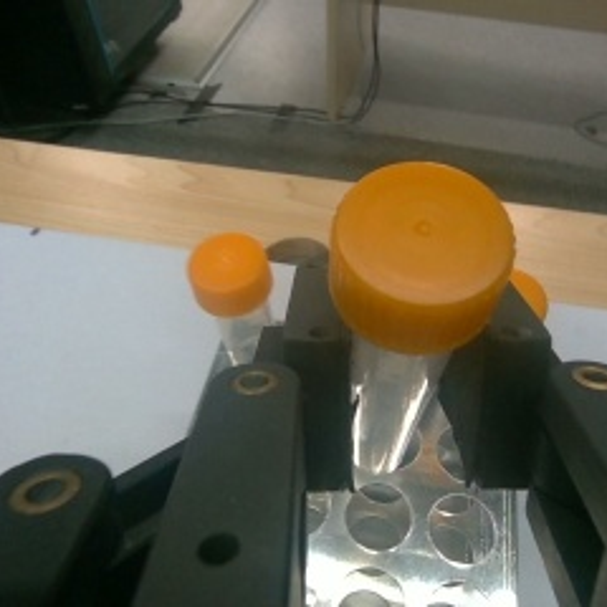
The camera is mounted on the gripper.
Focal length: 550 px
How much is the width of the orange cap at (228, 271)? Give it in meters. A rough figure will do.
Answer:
0.02 meters
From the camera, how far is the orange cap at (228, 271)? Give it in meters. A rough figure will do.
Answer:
0.14 meters
